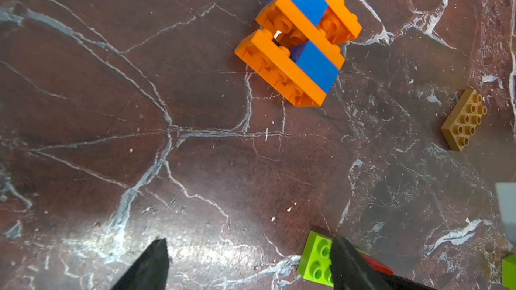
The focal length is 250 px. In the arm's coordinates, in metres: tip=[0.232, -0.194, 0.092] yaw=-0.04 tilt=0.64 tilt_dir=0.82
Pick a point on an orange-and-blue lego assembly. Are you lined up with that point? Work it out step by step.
Orange-and-blue lego assembly: pixel (309, 33)
Where the gripper would land, going straight down: (196, 188)
Error right in the picture ~ 0.067 m
Error up in the picture ~ 0.098 m
Picture right, in the arm's axes = (cos(yaw), sin(yaw)) = (cos(-0.04), sin(-0.04)) = (0.999, -0.040)
Picture up, in the arm's axes = (-sin(yaw), cos(yaw)) = (0.040, 0.999)
Move = error right * picture right + error up * picture up = 0.067 * (0.999, -0.040) + 0.098 * (0.040, 0.999) = (0.071, 0.095) m
Target = tip + move = (0.232, -0.194) + (0.071, 0.095) = (0.303, -0.099) m
Distance to move = sqrt(0.071**2 + 0.095**2) = 0.119 m
Lined up (within 0.02 m)? 0.119 >= 0.02, so no
